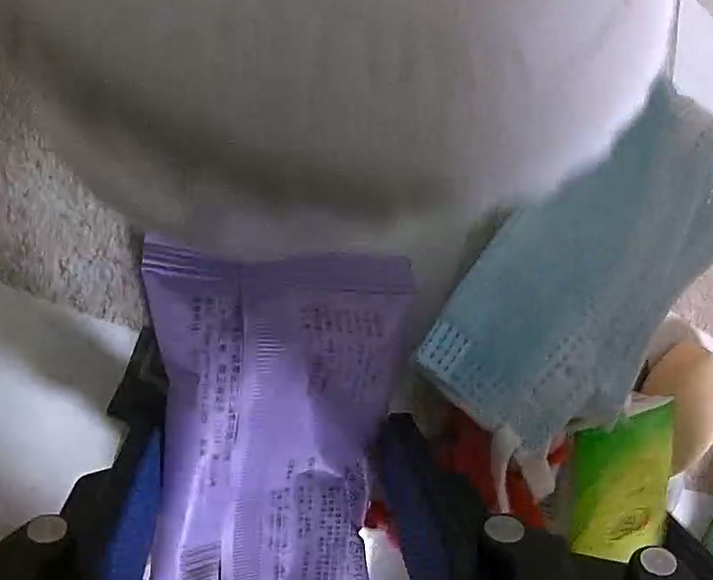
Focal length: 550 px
1. Compute the depth of the surface at column 11, row 87 in camera coordinates. (in cm)
10.0
2. From where the camera stands, is the surface at column 170, row 270 or the surface at column 49, row 560 closer?
surface at column 49, row 560
3. Of the surface at column 431, row 242 and the surface at column 16, row 258, which lies nearer to the camera?
surface at column 16, row 258
4. How far away from the viewer does the surface at column 292, row 286 sit (cm)?
11.2
5. How far away from the viewer does the surface at column 648, row 268 sit (cm)?
9.7
6. How far is the surface at column 170, row 270 located from the surface at column 431, row 242 (cm)?
6.6
